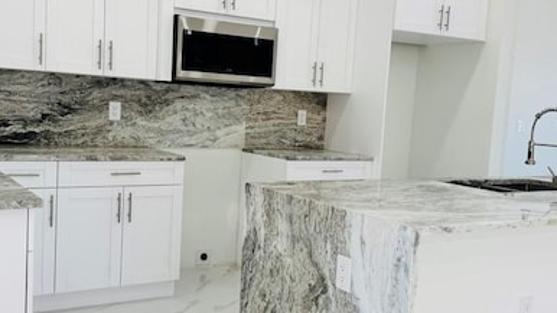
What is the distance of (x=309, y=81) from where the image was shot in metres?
4.72

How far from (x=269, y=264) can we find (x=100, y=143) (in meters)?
2.01

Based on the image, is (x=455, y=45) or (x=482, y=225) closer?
(x=482, y=225)

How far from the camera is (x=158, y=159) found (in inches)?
150

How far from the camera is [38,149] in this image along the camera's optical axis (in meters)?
3.77

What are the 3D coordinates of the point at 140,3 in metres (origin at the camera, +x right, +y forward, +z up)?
(-0.82, 3.96, 0.90)

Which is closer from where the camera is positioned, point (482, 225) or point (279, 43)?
point (482, 225)

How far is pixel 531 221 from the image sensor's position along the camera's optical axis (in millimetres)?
2305

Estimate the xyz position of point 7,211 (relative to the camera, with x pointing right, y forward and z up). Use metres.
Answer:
(-0.85, 2.09, -0.17)

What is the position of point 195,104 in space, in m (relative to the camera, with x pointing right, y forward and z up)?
(-0.58, 4.64, 0.36)

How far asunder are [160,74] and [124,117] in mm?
504

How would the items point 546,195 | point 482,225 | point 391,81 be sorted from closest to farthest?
1. point 482,225
2. point 546,195
3. point 391,81

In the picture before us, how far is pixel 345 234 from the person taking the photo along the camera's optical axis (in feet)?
7.55

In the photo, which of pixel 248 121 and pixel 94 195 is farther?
pixel 248 121

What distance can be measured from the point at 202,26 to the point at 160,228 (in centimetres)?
124

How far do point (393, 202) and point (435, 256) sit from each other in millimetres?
267

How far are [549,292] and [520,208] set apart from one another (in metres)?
0.42

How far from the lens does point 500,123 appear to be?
4.85 m

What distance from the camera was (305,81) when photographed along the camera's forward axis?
4.70 metres

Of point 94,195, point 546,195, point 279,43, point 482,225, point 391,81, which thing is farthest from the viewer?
point 391,81

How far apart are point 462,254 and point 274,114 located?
2787mm

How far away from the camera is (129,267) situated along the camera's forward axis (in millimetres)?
3803

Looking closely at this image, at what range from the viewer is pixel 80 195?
11.9 ft
